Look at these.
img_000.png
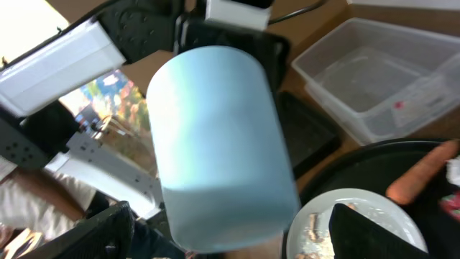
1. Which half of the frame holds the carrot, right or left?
Right
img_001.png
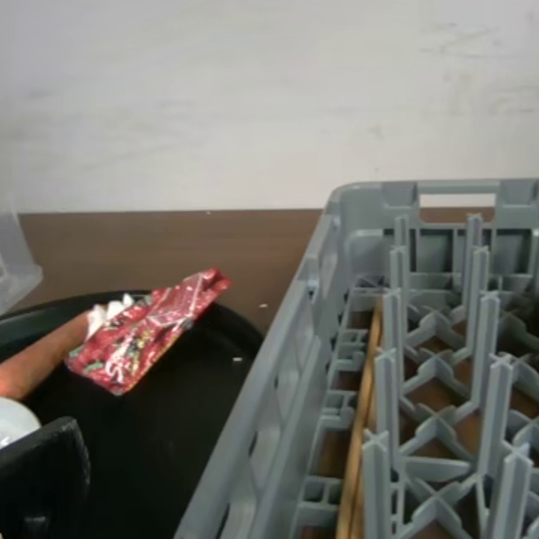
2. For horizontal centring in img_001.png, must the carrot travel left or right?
Right
